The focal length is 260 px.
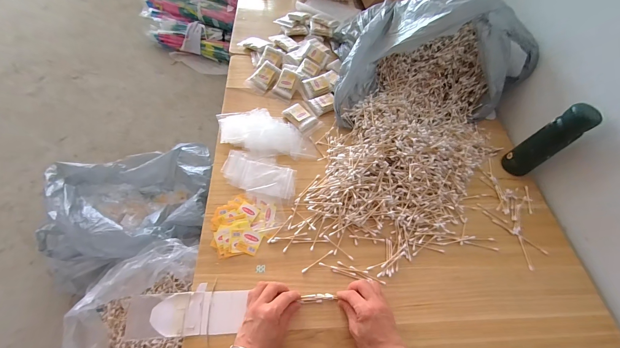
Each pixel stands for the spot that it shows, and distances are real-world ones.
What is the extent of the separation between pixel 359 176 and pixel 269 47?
460 mm

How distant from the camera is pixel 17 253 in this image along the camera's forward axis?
3.217 ft

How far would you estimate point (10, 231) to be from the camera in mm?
983

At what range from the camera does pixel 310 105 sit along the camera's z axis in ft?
2.170

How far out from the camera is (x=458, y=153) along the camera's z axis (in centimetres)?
59.2

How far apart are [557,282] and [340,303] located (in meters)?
0.397

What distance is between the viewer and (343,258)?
484mm

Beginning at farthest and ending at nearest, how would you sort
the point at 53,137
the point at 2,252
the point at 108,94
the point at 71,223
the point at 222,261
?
1. the point at 108,94
2. the point at 53,137
3. the point at 2,252
4. the point at 71,223
5. the point at 222,261

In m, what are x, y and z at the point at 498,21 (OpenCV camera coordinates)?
(0.442, -0.358, 0.615)

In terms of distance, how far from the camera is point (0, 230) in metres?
0.971

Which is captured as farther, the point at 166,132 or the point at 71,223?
the point at 166,132

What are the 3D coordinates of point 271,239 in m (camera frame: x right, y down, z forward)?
(-0.072, 0.122, 0.488)

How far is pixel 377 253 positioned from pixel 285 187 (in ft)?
0.727

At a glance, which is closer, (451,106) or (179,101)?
(451,106)

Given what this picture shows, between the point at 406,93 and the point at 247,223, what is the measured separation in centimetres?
52.0

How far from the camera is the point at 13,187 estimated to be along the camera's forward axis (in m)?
1.050

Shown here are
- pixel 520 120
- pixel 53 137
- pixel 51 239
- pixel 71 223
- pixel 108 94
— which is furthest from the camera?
pixel 108 94

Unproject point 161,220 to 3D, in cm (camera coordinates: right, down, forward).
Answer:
(-49.3, 15.3, 86.5)

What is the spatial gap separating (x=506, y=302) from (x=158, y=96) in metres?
1.496

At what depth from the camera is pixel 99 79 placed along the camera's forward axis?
138.6 centimetres

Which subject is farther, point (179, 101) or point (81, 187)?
point (179, 101)

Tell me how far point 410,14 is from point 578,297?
2.285 feet

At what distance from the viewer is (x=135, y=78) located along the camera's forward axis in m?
1.389
